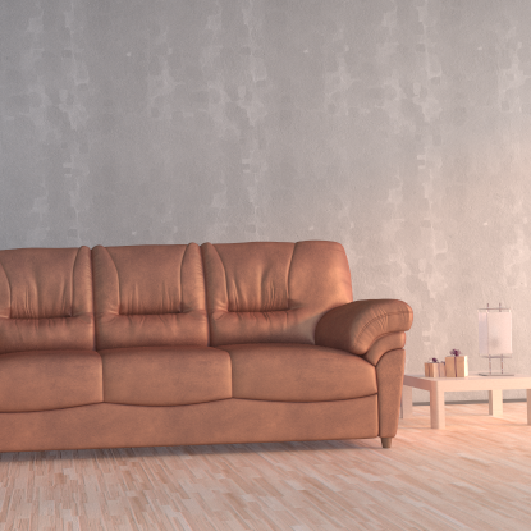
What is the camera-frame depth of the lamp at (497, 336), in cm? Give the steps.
Opposite edges: (500, 307), (501, 373)
Actual span across the line of sight ≈ 34.1 cm
Span in the image = √((501 - 500)² + (373 - 307)²) = 66 px
Focal length ≈ 1130 px
Distance = focal length × actual span / span in the image = 1130 × 34.1 / 66 = 583.8 cm
